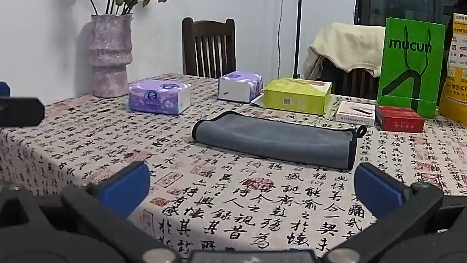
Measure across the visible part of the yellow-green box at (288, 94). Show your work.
Real span ≈ 17.4 cm
Opposite edges: (264, 91), (329, 99)
Apparent span = √((329 - 264)² + (99 - 91)²) = 65 px
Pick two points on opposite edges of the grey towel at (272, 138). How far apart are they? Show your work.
Real span ≈ 29.4 cm
Opposite edges: (193, 129), (356, 148)
Apparent span = √((356 - 193)² + (148 - 129)²) = 164 px
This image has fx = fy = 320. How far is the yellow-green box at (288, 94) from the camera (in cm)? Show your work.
Distance = focal length · real span / apparent span = 320 · 17.4 / 65 = 85.7 cm
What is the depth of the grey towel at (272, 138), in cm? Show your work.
Distance = focal length · real span / apparent span = 320 · 29.4 / 164 = 57.4 cm
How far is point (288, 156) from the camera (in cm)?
52.0
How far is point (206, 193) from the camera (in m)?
0.410
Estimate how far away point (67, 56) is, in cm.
80.0
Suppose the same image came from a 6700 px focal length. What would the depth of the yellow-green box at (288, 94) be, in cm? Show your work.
Distance = focal length · real span / apparent span = 6700 · 17.4 / 65 = 1793.5 cm
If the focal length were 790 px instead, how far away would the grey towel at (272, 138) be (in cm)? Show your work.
Distance = focal length · real span / apparent span = 790 · 29.4 / 164 = 141.6 cm
